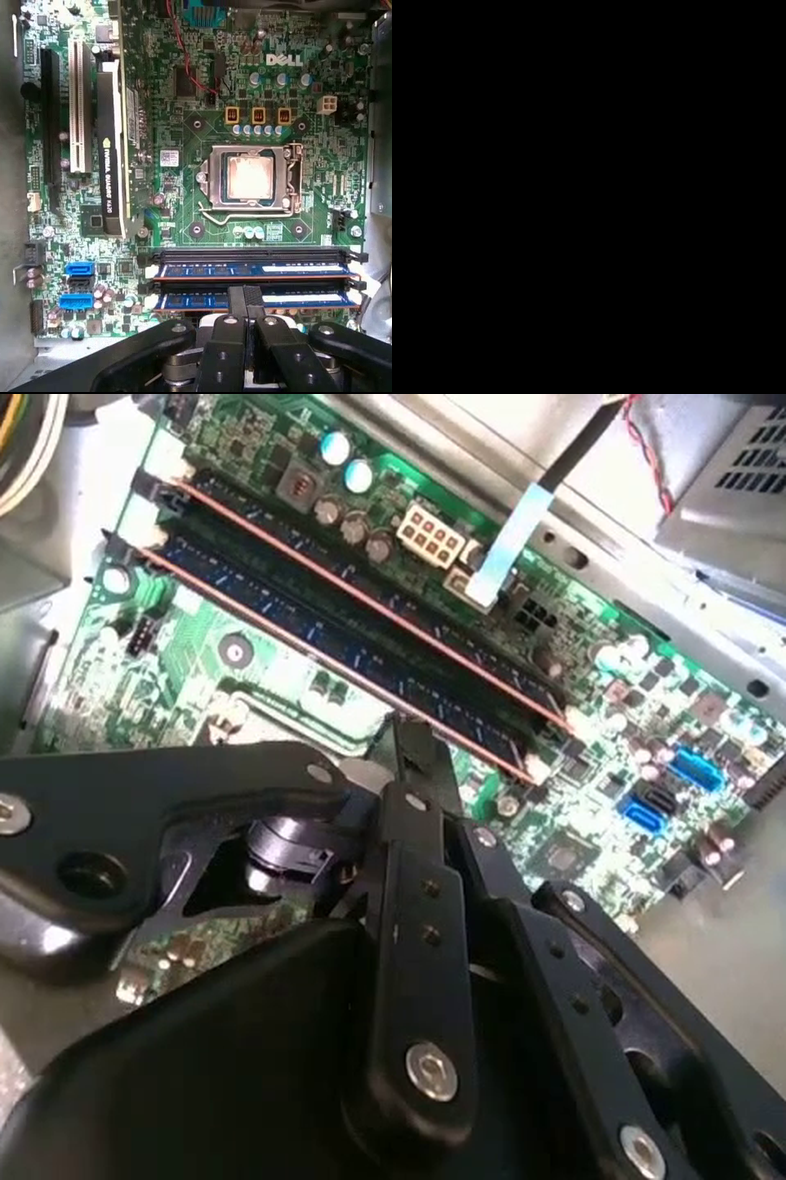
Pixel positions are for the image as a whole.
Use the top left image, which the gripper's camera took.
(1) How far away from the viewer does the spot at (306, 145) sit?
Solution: 23.0 centimeters.
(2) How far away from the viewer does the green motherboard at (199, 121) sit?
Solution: 23.0 centimeters.
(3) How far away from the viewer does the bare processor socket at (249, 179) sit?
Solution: 22.7 centimeters.
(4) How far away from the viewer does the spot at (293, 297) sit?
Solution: 21.6 centimeters.
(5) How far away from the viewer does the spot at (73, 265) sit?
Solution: 23.0 centimeters.
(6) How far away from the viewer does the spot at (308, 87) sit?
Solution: 22.7 centimeters.
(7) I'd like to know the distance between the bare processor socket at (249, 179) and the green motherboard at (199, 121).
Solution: 5.4 centimeters.
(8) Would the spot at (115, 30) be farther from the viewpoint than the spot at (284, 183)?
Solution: Nope.
